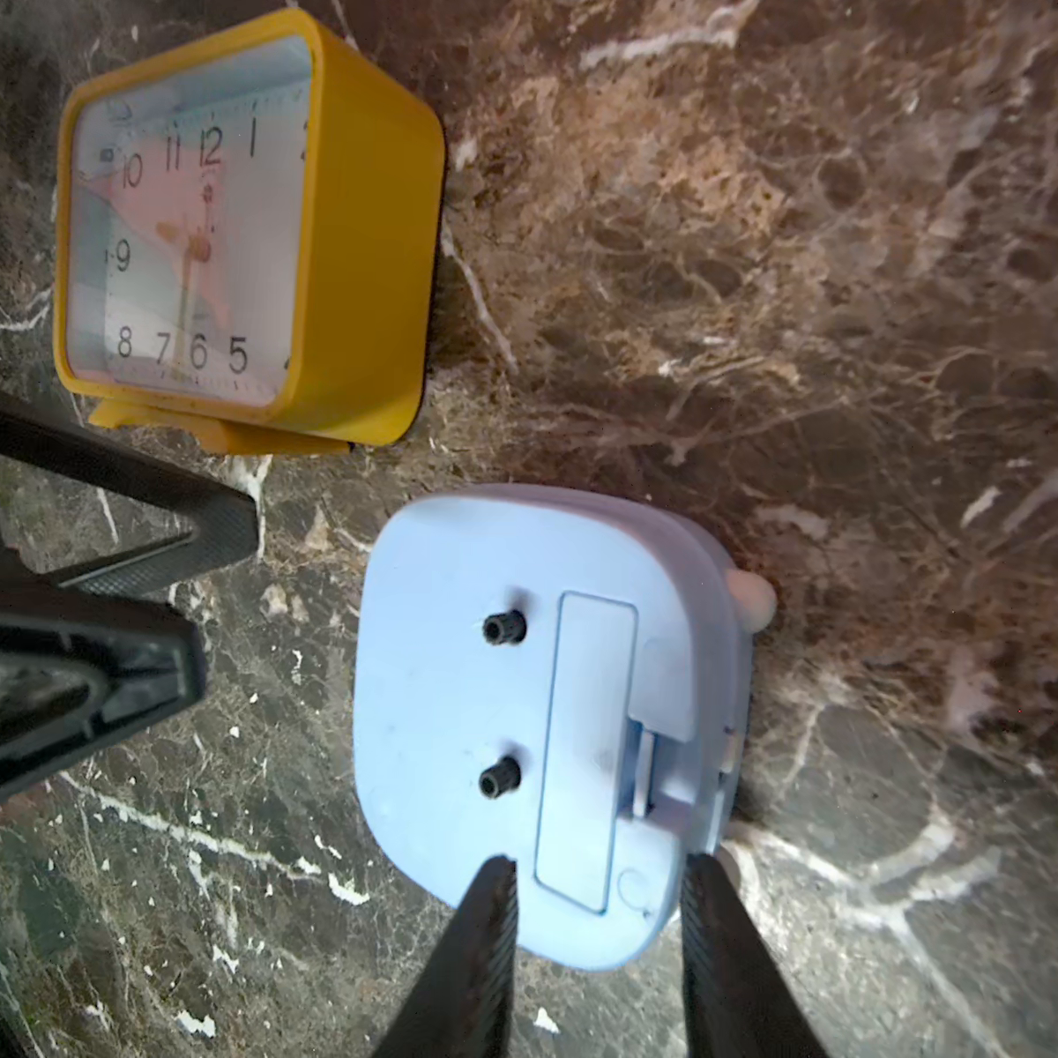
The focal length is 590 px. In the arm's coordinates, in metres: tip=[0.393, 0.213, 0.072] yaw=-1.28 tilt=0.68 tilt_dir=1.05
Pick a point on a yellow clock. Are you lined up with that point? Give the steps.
Yellow clock: pixel (250, 160)
Going straight down, the gripper lands at: (647, 832)
Offset right in the picture: about -0.131 m
Offset up in the picture: about 0.158 m
Picture right, in the arm's axes = (cos(yaw), sin(yaw)) = (cos(-1.28), sin(-1.28)) = (0.287, -0.958)
Picture up, in the arm's axes = (-sin(yaw), cos(yaw)) = (0.958, 0.287)
Move = offset right * picture right + offset up * picture up = -0.131 * (0.287, -0.958) + 0.158 * (0.958, 0.287) = (0.114, 0.171) m
Goal = tip + move = (0.393, 0.213) + (0.114, 0.171) = (0.507, 0.384) m
Distance to move = sqrt(0.114^2 + 0.171^2) = 0.206 m
Lined up (within 0.02 m)? 0.206 >= 0.02, so no
